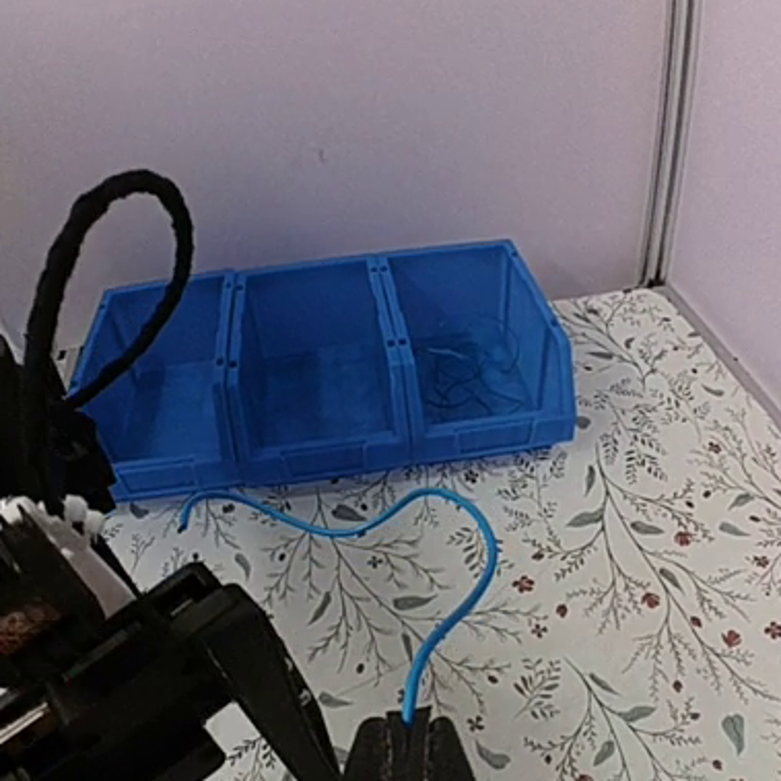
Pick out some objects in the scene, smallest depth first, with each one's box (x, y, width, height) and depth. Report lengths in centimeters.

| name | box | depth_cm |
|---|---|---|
| blue plastic bin | [74, 272, 165, 229] | 71.6 |
| blue plastic bin | [383, 241, 194, 221] | 75.9 |
| blue plastic bin | [227, 258, 183, 226] | 76.1 |

